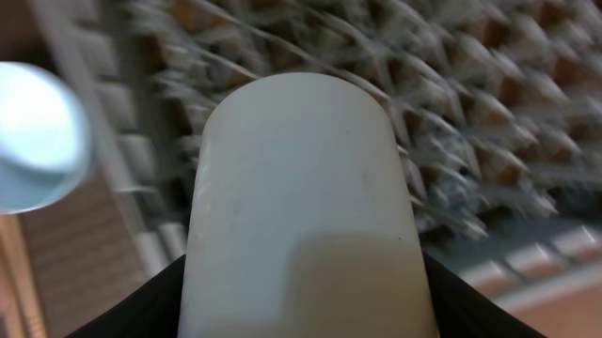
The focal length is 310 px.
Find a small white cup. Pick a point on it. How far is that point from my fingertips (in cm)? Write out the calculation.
Where the fingertips would meet: pixel (297, 279), depth ≈ 9.5 cm
Small white cup: pixel (296, 188), depth ≈ 7.1 cm
Ahead = object depth − fingertip depth = 7.1 − 9.5 = -2.4 cm
Right of the fingertips ≈ 0.0 cm
Down from the fingertips ≈ -3.0 cm
Total distance = √(ahead² + right² + down²) = √((-2.4)² + 0.0² + (-3.0)²) = 3.8 cm
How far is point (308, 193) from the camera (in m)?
0.07
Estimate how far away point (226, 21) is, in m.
0.27
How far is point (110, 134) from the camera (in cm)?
19.2
